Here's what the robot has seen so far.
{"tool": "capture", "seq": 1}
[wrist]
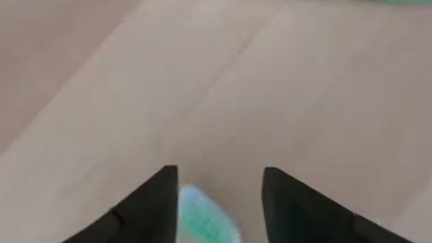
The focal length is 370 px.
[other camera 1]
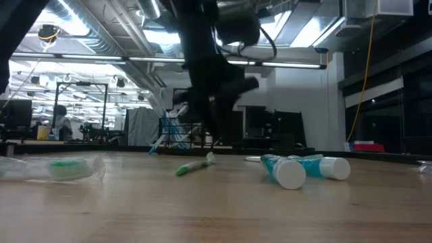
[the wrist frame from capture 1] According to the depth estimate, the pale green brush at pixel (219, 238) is 6.0 inches from the camera.
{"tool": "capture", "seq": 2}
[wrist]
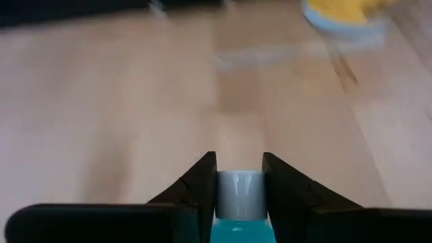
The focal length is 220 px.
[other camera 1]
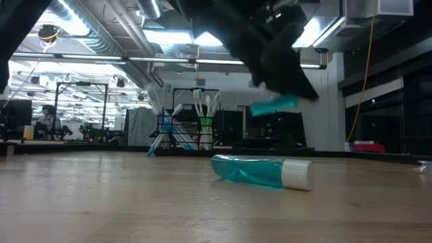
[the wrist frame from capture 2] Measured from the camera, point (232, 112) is 9.1 inches away.
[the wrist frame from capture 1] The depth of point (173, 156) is 6.0 inches.
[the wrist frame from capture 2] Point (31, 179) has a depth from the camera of 8.5 inches.
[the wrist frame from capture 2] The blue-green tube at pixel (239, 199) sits 3.5 inches from the camera.
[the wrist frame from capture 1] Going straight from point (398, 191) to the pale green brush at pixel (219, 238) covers 3.0 inches.
